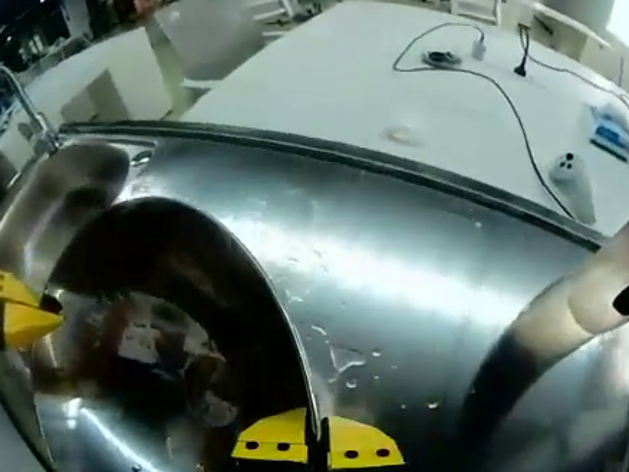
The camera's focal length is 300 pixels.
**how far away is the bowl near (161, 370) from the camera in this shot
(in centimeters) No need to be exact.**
Roughly 15 cm

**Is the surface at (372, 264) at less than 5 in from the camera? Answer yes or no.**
No

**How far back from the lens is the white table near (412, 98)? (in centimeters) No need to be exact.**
Roughly 49 cm

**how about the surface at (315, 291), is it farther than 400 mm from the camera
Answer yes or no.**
No

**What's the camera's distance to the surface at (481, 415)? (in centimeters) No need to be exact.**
Roughly 17 cm

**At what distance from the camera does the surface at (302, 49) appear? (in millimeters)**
Roughly 657 mm

